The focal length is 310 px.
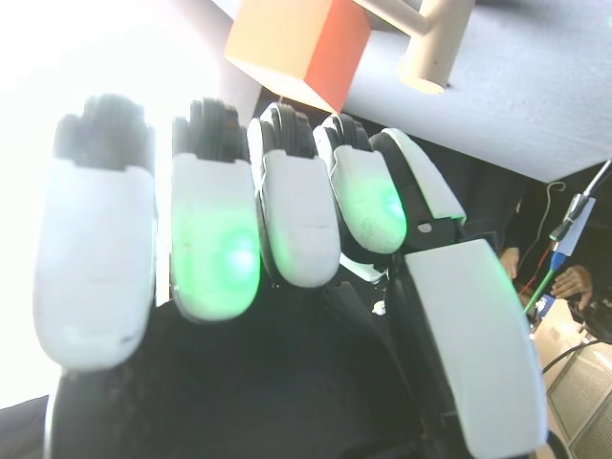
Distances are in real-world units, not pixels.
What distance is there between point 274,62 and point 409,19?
0.13 metres

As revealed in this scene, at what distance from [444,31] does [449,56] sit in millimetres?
19

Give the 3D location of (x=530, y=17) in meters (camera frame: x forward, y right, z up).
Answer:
(0.214, 0.168, 0.172)

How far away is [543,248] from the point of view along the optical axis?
106.1 centimetres

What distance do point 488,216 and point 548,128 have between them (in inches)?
24.06

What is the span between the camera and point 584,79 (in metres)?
0.25

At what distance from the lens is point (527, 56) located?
10.26 inches

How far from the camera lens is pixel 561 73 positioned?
0.856ft

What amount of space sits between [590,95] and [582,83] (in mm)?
23

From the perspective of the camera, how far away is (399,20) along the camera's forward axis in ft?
0.69

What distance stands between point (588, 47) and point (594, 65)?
0.03 m

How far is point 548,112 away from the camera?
0.34 m

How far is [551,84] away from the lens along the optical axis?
11.21 inches

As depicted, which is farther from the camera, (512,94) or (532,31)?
(512,94)

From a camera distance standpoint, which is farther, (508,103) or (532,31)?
(508,103)

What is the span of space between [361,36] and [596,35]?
0.703 ft

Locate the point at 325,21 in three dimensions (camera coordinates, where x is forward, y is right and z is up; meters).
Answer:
(0.267, 0.016, 0.203)

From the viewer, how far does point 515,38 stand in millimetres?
244

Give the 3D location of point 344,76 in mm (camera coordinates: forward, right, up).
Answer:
(344, 43, 195)

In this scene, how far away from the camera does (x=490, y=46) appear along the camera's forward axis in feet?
0.89
